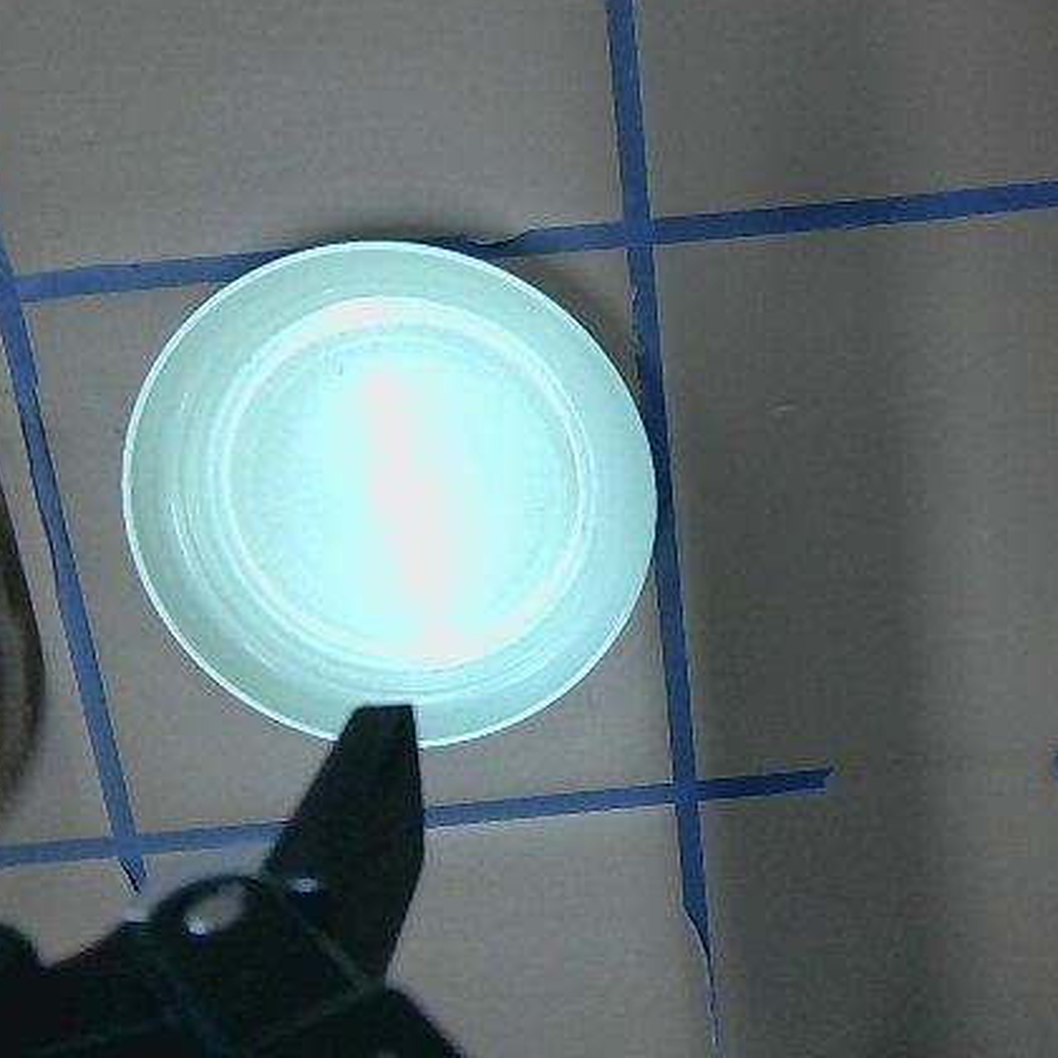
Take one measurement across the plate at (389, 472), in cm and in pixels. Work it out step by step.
Real size ≈ 19.7 cm
Edges: (125, 472), (653, 512)
Size in the image = sqrt((653 - 125)^2 + (512 - 472)^2) = 530 px
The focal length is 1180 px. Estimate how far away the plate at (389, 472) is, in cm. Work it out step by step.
Depth = focal length * real size / size in the image = 1180 * 19.7 / 530 = 43.9 cm
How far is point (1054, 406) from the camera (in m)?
0.469
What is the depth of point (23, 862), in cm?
50.0
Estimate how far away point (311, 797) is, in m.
0.121
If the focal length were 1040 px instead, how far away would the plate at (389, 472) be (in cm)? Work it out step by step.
Depth = focal length * real size / size in the image = 1040 * 19.7 / 530 = 38.7 cm
